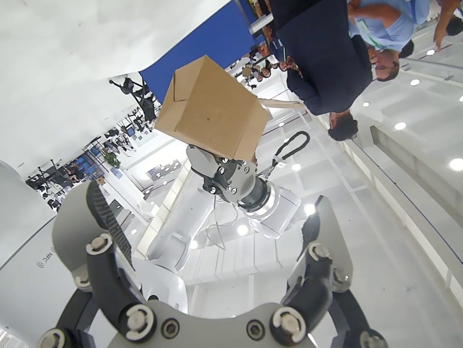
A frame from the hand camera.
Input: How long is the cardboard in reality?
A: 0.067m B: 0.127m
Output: B
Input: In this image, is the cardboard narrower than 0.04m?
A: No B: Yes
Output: A
